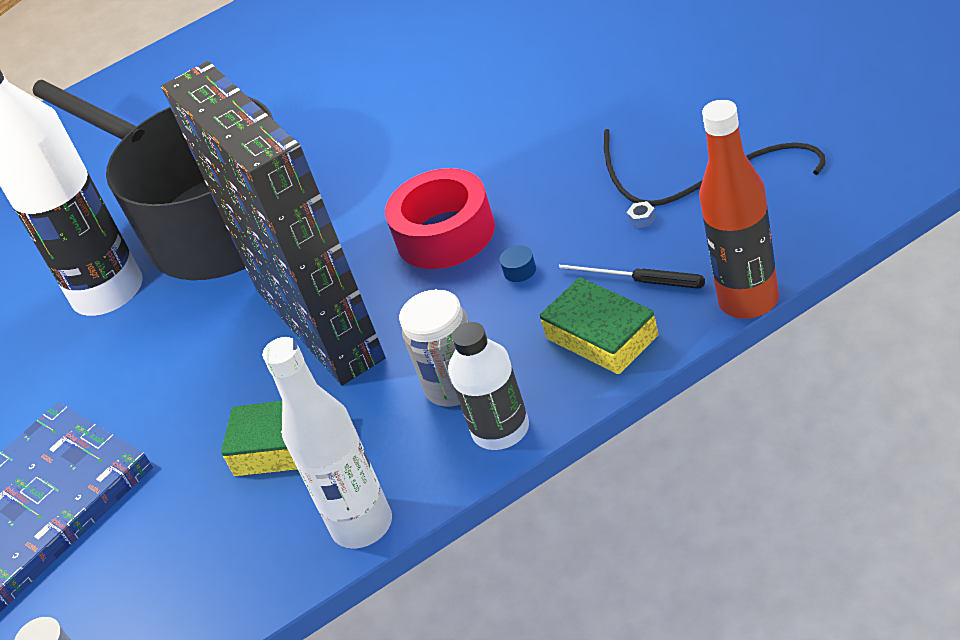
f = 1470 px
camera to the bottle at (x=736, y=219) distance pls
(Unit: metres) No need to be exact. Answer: Around 1.3 metres
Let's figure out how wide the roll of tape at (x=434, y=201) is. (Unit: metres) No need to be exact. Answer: Around 0.1 metres
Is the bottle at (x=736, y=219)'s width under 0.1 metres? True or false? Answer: True
